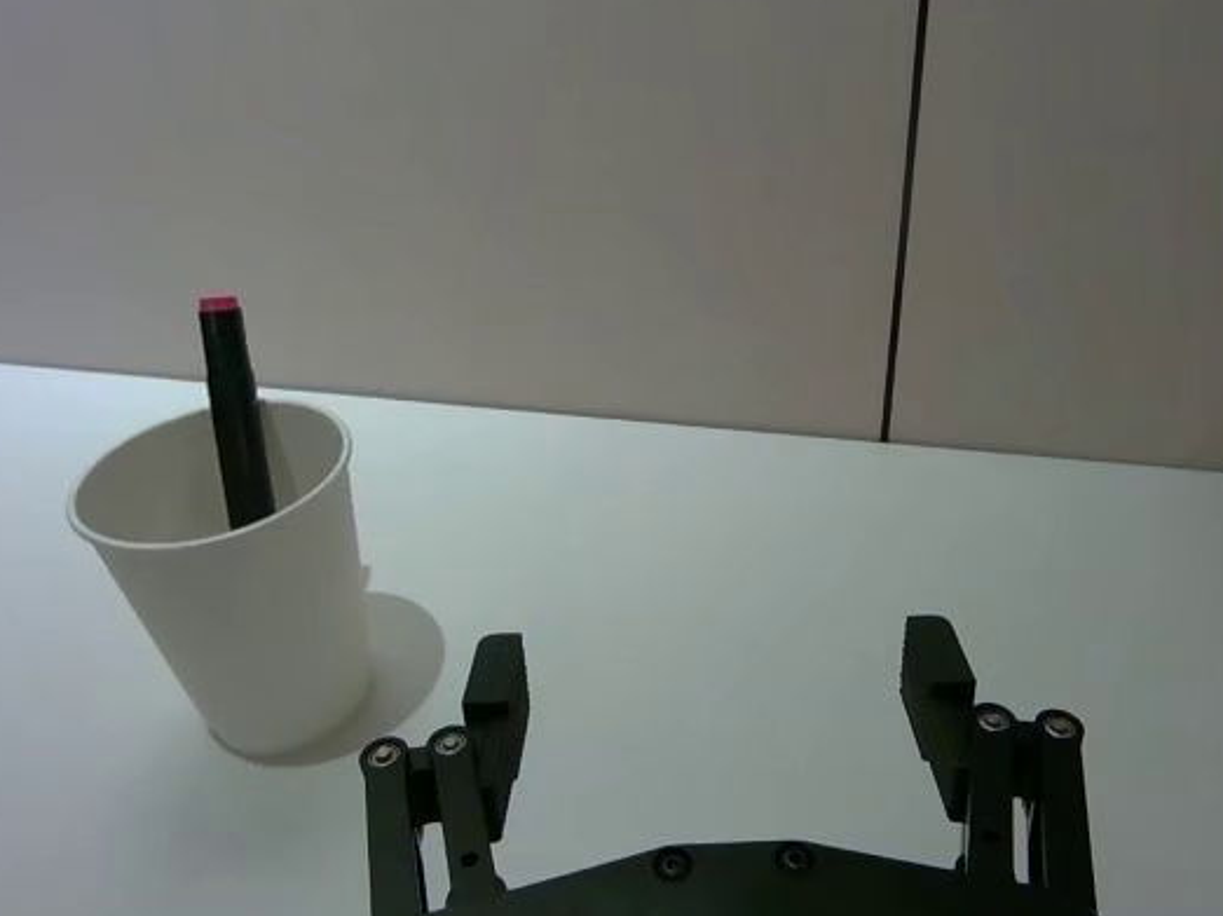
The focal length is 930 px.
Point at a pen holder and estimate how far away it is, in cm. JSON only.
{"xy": [256, 617], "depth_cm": 30.4}
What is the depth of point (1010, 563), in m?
0.433
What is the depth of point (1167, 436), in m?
0.481
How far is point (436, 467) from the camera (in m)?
0.514
